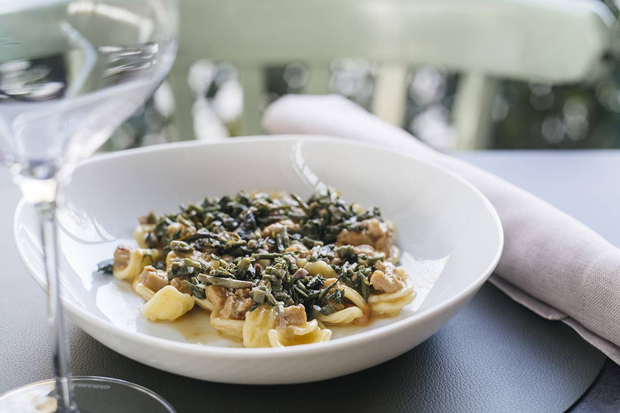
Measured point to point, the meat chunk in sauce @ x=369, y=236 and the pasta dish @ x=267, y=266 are 6 centimetres apart.
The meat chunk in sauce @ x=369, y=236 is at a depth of 48 centimetres.
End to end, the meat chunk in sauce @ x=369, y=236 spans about 3 centimetres.
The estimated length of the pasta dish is 14 centimetres.
